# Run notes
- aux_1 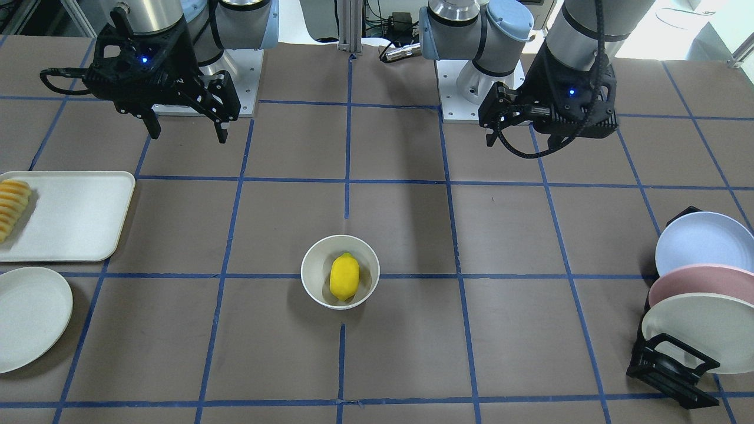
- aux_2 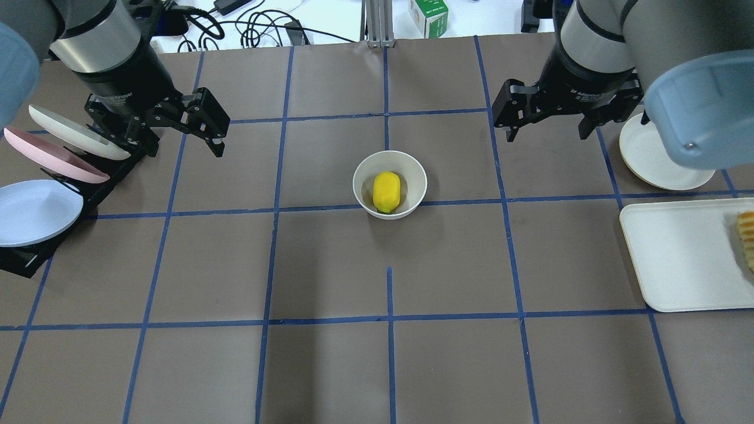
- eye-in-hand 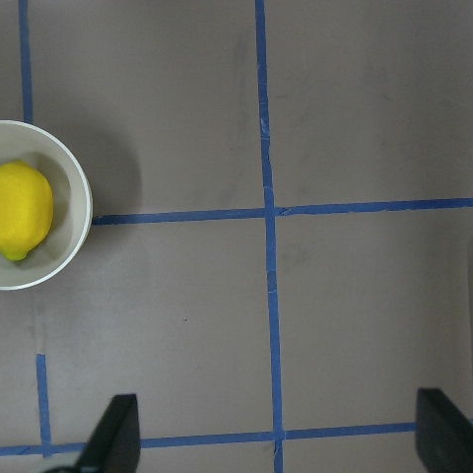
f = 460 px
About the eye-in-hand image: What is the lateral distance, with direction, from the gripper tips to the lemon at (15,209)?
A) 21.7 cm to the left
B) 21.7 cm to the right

A) 21.7 cm to the left

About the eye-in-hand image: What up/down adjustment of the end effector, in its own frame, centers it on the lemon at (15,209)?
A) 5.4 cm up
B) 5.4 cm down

A) 5.4 cm up

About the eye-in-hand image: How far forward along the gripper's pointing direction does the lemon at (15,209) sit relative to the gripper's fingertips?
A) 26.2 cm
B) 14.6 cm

A) 26.2 cm

